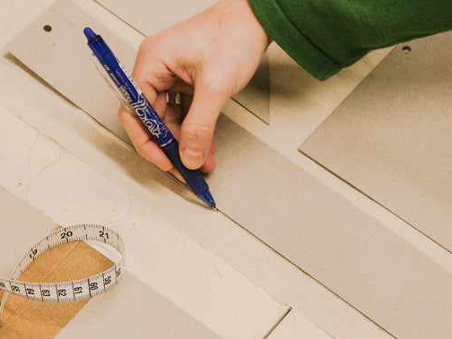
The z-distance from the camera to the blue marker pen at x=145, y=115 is thirty-six inches.
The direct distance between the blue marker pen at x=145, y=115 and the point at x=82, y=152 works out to three inches.
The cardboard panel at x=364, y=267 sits thirty-seven inches from the camera.
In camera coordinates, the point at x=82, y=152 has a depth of thirty-eight inches.
